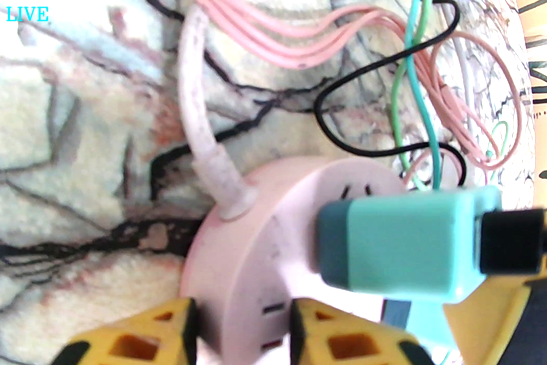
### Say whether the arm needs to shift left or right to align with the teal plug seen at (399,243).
right

